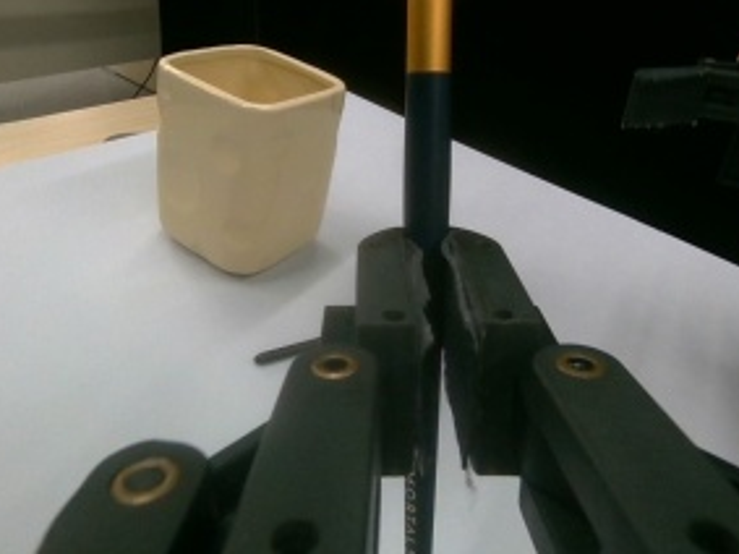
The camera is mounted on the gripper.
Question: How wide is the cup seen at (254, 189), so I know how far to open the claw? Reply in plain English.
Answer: The estimated width of the cup seen at (254, 189) is 97 mm.

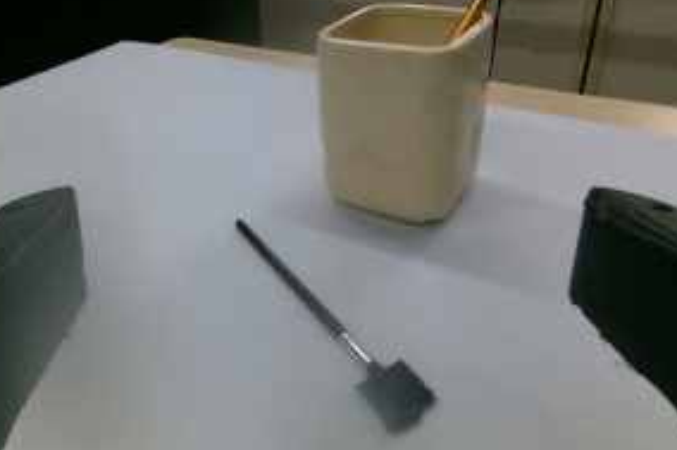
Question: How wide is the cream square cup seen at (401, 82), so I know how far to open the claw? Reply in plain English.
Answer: The estimated width of the cream square cup seen at (401, 82) is 93 mm.

